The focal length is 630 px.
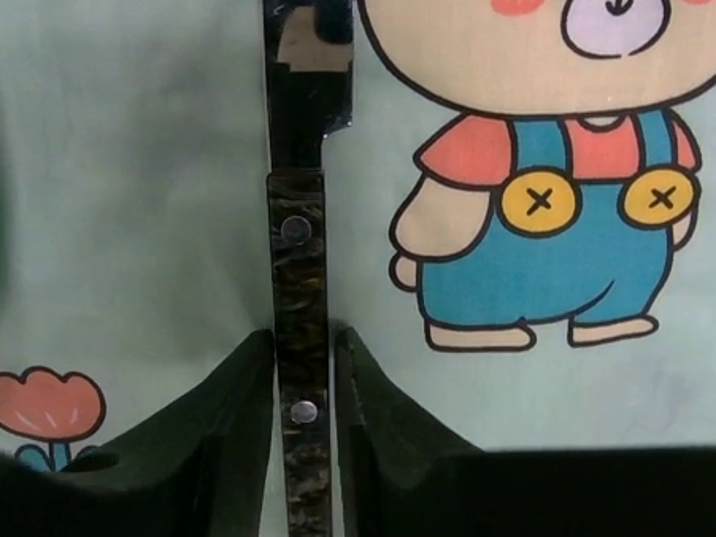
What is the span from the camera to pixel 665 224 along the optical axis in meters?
0.139

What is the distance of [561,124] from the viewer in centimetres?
12.9

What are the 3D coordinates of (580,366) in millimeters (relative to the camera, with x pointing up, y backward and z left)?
(-23, -153, -53)

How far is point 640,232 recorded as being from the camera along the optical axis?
5.49 inches

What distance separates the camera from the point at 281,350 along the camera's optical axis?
144mm

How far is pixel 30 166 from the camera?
5.08 inches

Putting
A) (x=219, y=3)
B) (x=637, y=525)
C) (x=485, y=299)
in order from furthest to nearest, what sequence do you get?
1. (x=485, y=299)
2. (x=219, y=3)
3. (x=637, y=525)

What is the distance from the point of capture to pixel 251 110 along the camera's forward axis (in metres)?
0.126

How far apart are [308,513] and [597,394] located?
0.079 m

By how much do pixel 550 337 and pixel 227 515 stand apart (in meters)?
0.092

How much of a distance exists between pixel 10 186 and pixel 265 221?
5.6 centimetres

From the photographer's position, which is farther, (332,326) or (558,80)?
(332,326)

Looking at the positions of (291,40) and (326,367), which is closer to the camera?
(291,40)

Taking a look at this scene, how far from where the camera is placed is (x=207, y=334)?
147 millimetres

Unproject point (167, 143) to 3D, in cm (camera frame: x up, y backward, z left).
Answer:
(2.6, -12.8, 4.0)

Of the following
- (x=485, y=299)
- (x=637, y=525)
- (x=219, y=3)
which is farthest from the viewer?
(x=485, y=299)

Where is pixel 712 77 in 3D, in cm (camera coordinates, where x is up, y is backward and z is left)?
(3.8, -12.6, -7.0)

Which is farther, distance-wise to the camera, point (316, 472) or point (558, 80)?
point (316, 472)

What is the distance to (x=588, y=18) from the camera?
0.121 metres

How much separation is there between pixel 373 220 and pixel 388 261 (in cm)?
1.0

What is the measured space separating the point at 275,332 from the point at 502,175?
0.198 feet

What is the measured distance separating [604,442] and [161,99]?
0.135m

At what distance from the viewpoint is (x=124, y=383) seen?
0.500 feet
